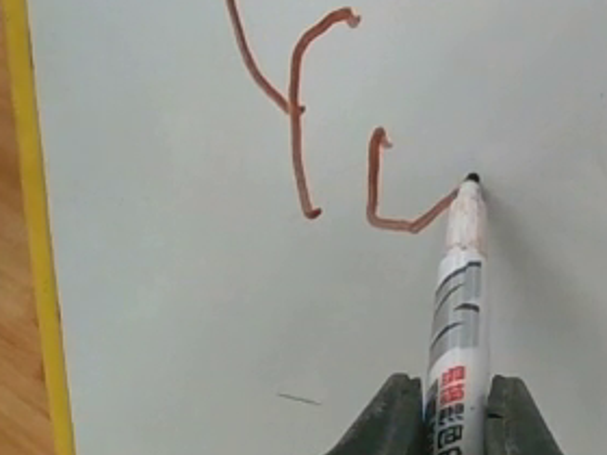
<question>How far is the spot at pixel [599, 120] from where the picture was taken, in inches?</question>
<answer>6.9</answer>
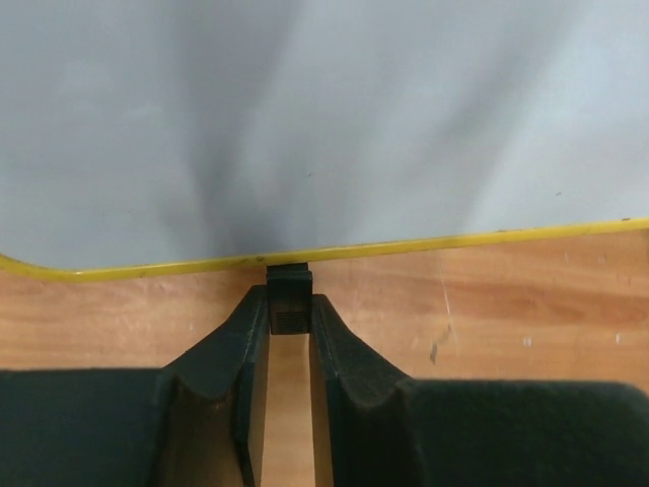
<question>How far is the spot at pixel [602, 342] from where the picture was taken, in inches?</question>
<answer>7.2</answer>
